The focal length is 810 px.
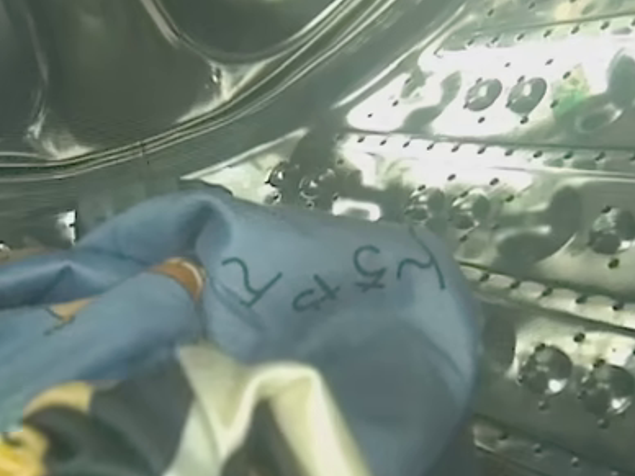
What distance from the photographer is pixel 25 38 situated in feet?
0.965

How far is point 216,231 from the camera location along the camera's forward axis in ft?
0.517

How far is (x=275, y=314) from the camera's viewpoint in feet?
0.506

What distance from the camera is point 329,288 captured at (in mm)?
160

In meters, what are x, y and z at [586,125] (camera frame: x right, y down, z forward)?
(0.079, -0.033, 0.249)

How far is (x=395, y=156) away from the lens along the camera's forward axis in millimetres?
295

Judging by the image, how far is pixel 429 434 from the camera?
0.150 metres

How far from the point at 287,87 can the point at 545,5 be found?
10.1cm

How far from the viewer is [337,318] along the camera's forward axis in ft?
0.516

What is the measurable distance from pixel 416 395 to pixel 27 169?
0.718 feet

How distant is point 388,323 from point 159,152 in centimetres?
19.1

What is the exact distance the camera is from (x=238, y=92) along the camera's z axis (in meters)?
0.326

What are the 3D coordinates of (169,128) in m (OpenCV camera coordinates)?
(-0.062, -0.045, 0.329)

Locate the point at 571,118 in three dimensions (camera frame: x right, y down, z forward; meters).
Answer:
(0.076, -0.036, 0.254)

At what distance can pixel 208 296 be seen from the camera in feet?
0.498
